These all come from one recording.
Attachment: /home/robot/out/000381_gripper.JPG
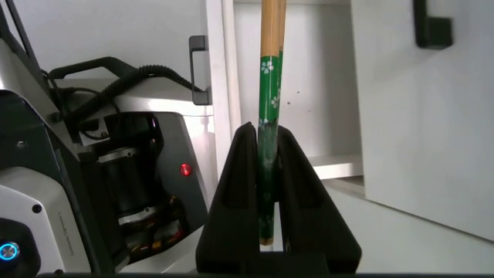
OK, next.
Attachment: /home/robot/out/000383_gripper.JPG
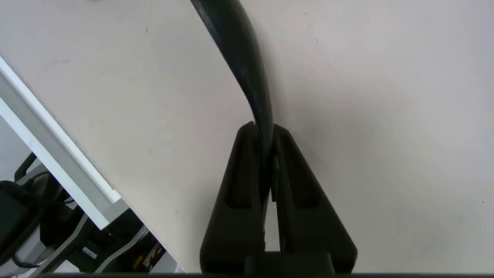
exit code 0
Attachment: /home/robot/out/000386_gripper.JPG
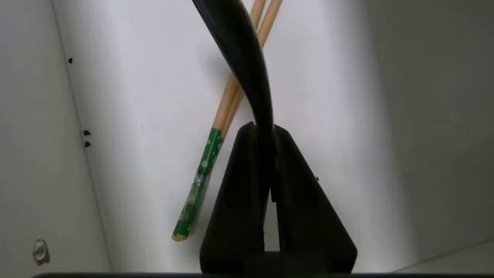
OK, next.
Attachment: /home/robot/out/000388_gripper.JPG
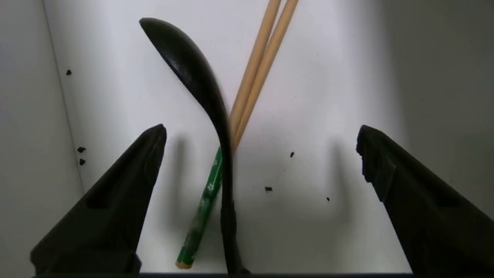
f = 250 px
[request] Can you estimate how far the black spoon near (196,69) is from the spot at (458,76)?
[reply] Looks like 15.3 cm.
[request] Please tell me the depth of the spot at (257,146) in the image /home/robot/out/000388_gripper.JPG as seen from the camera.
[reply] Its depth is about 15.5 cm.
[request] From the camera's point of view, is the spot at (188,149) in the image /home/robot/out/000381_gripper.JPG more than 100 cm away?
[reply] No
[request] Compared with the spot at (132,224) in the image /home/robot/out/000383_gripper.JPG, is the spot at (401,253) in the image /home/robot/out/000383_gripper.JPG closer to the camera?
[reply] Yes
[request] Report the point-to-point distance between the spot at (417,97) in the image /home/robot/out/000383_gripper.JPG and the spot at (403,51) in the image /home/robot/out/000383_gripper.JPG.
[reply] Straight line: 2.0 cm.
